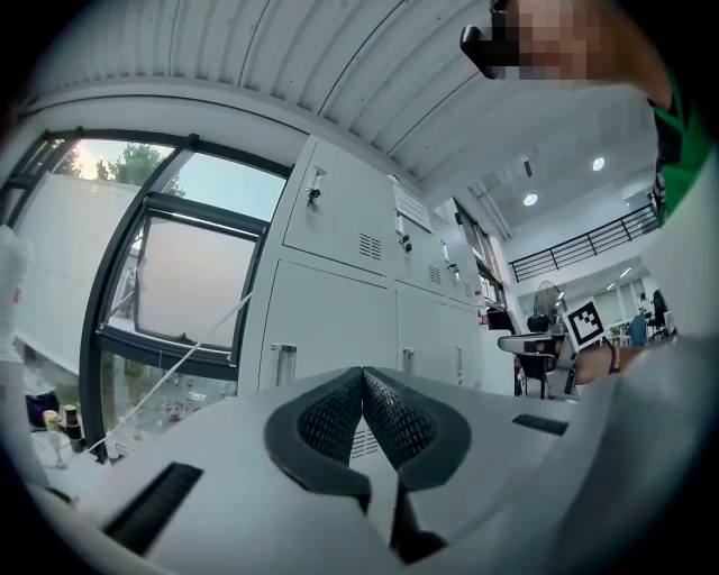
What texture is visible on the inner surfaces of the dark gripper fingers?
The inner surfaces have a raised, grid-like texture.
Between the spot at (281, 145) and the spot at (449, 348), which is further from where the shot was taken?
spot at (281, 145)
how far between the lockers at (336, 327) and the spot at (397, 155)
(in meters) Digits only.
1.814
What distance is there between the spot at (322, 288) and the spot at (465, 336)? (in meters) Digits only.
0.611
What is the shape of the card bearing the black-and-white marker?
Square
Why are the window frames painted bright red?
They are not red; they are dark grey or black.
